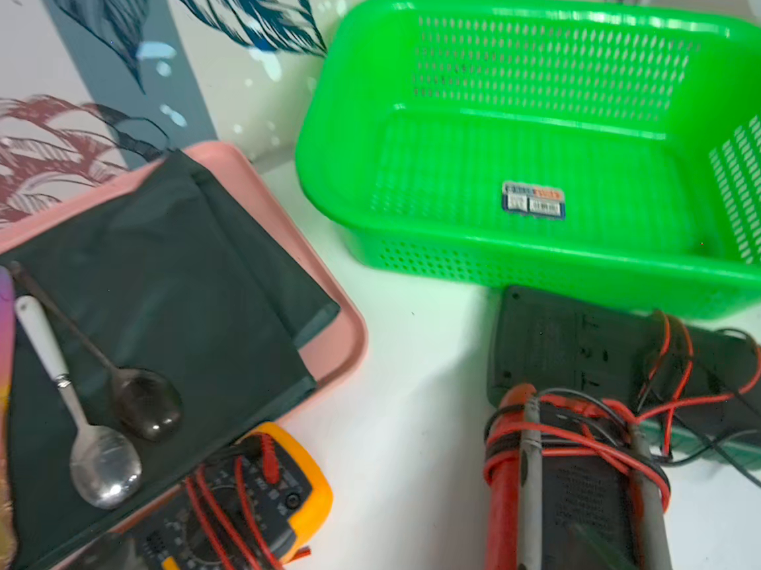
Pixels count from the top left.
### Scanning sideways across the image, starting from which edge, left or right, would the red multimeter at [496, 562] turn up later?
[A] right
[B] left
[B] left

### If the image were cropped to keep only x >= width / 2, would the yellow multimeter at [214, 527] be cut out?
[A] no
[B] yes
[B] yes

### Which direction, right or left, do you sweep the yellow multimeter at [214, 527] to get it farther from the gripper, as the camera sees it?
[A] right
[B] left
[B] left

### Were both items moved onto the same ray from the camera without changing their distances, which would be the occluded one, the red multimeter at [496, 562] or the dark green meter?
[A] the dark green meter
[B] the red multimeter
[A] the dark green meter

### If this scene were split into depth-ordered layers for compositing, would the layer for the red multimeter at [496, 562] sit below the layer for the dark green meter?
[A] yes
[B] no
[B] no

